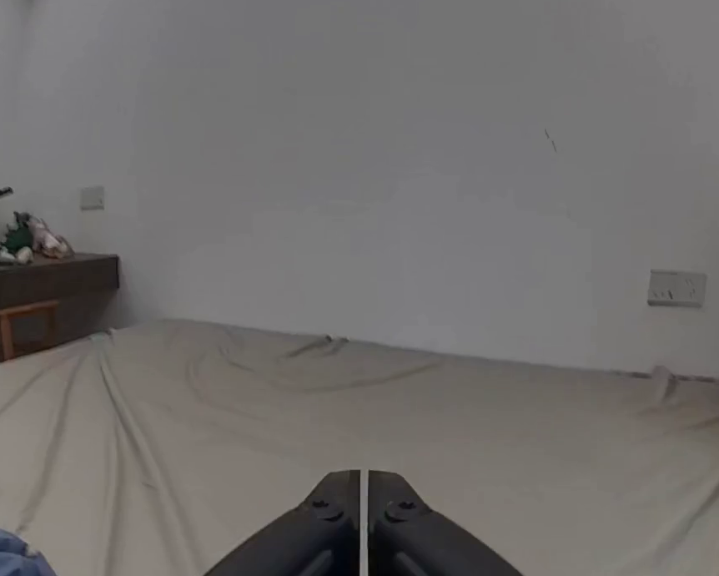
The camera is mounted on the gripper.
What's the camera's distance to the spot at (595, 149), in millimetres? 1199
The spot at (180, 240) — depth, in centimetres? 172.5
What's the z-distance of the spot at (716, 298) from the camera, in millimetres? 1121
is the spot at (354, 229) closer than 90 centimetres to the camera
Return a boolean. false
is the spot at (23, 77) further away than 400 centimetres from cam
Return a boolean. false
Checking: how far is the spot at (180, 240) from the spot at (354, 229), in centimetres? 71.3
